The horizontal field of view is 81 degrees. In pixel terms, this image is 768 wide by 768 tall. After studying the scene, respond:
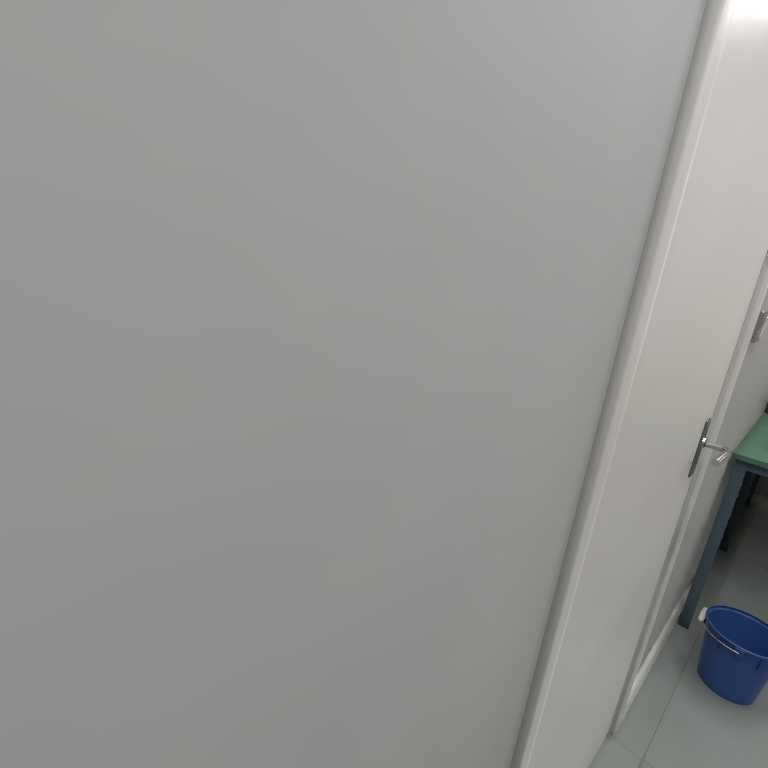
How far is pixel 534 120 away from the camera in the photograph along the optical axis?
263 mm

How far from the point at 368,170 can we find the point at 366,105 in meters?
0.024

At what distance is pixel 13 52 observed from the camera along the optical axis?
10.9cm

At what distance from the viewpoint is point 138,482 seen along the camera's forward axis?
0.159m

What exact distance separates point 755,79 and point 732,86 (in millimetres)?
104

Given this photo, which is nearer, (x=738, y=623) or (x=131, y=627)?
(x=131, y=627)

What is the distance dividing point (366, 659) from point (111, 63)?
1.069 feet

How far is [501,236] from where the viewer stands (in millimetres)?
272

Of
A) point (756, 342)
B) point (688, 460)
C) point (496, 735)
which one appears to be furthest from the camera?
point (756, 342)

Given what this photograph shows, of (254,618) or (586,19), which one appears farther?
(586,19)

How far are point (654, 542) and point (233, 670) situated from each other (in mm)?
1084

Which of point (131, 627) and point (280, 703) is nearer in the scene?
point (131, 627)

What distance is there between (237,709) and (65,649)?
104 mm

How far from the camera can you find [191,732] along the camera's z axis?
0.681ft

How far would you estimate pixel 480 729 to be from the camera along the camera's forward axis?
1.655 ft

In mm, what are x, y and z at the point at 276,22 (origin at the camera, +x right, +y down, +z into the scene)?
(-36, -120, 149)

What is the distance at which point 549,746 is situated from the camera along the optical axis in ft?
2.685

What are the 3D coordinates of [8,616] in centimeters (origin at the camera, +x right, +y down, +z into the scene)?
(-11.8, 7.3, 14.1)

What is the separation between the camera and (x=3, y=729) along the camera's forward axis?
150 millimetres

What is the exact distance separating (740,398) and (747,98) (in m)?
1.173

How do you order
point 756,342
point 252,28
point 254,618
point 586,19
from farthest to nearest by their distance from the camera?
point 756,342, point 586,19, point 254,618, point 252,28

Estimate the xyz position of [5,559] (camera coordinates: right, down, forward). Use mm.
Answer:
(-115, 53, 137)

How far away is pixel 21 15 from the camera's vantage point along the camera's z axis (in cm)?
10.8
